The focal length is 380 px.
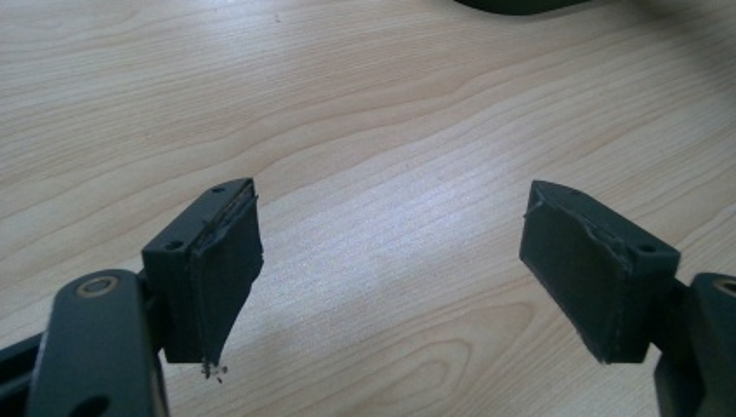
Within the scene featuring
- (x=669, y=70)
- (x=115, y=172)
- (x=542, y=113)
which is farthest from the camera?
(x=669, y=70)

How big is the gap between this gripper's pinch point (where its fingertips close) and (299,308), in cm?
7.3

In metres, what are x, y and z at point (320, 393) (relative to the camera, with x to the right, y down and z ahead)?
(-0.018, 0.070, 0.142)

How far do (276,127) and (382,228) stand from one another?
75mm

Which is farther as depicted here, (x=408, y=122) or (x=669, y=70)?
(x=669, y=70)

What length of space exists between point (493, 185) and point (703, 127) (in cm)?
17.5

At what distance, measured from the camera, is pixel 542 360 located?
0.16m

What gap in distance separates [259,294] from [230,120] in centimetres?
9.0

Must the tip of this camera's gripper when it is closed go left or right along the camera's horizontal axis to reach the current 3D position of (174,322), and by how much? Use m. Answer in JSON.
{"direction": "left", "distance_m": 0.043}

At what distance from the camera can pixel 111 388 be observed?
1.92 inches

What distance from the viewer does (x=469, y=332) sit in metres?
0.16

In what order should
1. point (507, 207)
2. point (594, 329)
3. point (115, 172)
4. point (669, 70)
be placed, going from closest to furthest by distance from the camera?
point (594, 329) → point (115, 172) → point (507, 207) → point (669, 70)

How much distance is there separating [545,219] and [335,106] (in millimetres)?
138

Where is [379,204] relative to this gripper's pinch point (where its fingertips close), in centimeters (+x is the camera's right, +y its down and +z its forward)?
(0.1, 0.2, 7.5)

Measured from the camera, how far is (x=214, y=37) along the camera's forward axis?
21.1 centimetres

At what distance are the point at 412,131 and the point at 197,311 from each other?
158mm

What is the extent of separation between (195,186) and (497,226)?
14.6 cm

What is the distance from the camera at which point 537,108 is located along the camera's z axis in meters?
0.23

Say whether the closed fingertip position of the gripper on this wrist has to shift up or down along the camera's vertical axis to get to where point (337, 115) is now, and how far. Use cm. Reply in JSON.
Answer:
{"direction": "up", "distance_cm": 4.5}

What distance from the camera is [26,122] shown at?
16.9 cm

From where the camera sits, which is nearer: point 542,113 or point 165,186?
point 165,186

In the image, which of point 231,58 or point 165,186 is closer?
point 165,186

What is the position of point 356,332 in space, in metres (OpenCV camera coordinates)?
(-0.005, 0.051, 0.155)

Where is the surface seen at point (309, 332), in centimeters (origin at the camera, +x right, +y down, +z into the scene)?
(-2.4, 5.0, 15.2)

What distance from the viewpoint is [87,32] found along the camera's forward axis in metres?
0.20

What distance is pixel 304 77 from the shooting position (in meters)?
0.21

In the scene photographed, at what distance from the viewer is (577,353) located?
167mm
